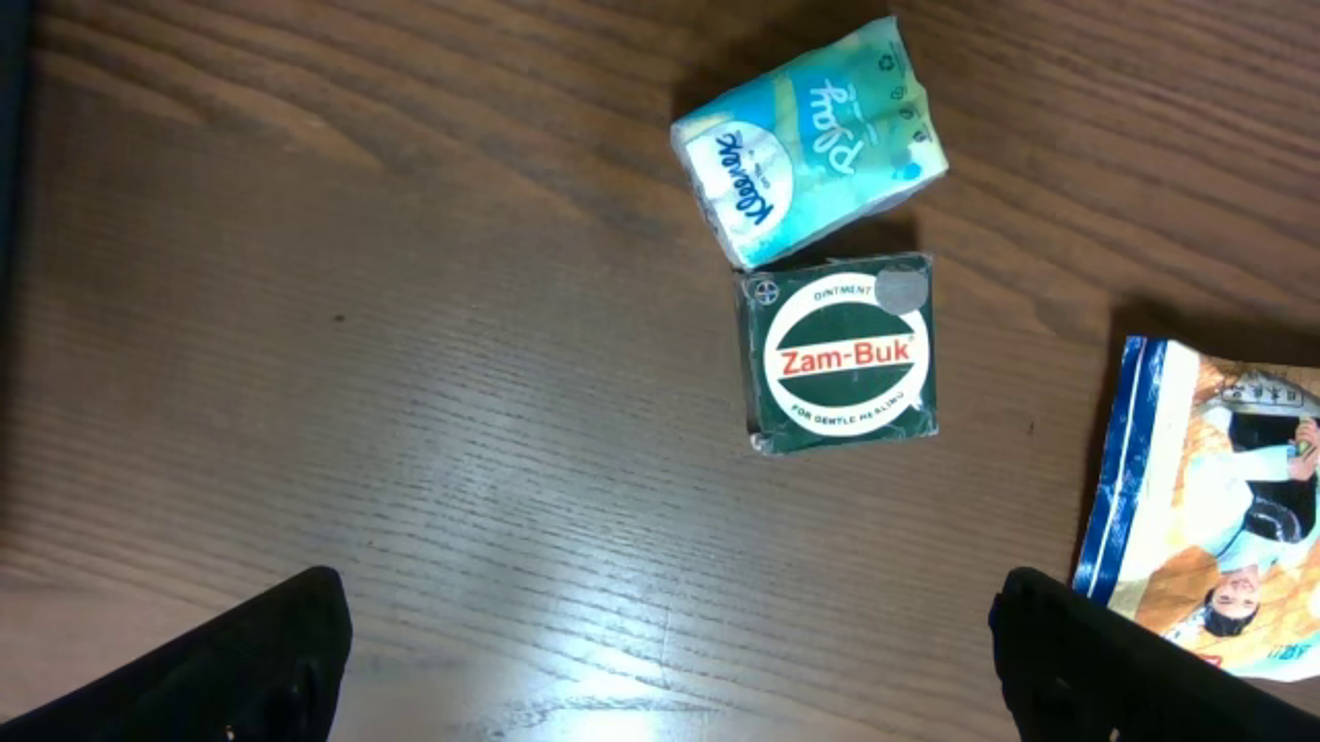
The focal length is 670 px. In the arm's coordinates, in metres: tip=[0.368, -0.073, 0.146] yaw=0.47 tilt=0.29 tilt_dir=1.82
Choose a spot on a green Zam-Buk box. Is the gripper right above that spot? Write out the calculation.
Green Zam-Buk box: pixel (836, 322)
Where the gripper would land: (636, 391)
Offset right in the image ≈ 0.065 m
Offset up in the image ≈ 0.028 m
Image right, in the arm's axes = (cos(yaw), sin(yaw)) = (cos(0.47), sin(0.47)) = (0.892, 0.453)
Image up, in the arm's axes = (-sin(yaw), cos(yaw)) = (-0.453, 0.892)
Move = offset right * image right + offset up * image up = 0.065 * (0.892, 0.453) + 0.028 * (-0.453, 0.892) = (0.045, 0.054) m
Target = tip + move = (0.368, -0.073) + (0.045, 0.054) = (0.413, -0.019) m
Distance to move = sqrt(0.045^2 + 0.054^2) = 0.070 m
Lined up (within 0.02 m)? 0.070 >= 0.02, so no
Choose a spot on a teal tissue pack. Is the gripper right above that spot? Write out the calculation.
Teal tissue pack: pixel (809, 147)
Where the gripper would land: (636, 391)
Offset right in the image ≈ 0.051 m
Offset up in the image ≈ 0.082 m
Image right, in the arm's axes = (cos(yaw), sin(yaw)) = (cos(0.47), sin(0.47)) = (0.892, 0.453)
Image up, in the arm's axes = (-sin(yaw), cos(yaw)) = (-0.453, 0.892)
Move = offset right * image right + offset up * image up = 0.051 * (0.892, 0.453) + 0.082 * (-0.453, 0.892) = (0.008, 0.096) m
Target = tip + move = (0.368, -0.073) + (0.008, 0.096) = (0.376, 0.023) m
Distance to move = sqrt(0.008^2 + 0.096^2) = 0.096 m
Lined up (within 0.02 m)? 0.096 >= 0.02, so no
